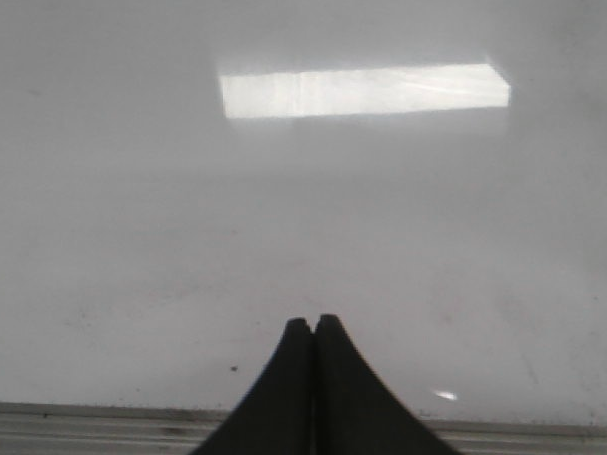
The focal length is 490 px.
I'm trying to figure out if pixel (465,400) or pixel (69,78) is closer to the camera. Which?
pixel (465,400)
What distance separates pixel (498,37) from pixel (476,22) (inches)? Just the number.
0.3
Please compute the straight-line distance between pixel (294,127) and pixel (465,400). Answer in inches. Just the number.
3.9
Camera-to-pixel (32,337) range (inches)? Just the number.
6.3
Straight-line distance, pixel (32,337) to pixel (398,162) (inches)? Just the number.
5.1
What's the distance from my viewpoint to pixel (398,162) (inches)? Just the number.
6.2
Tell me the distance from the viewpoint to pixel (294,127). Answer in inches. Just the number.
6.4
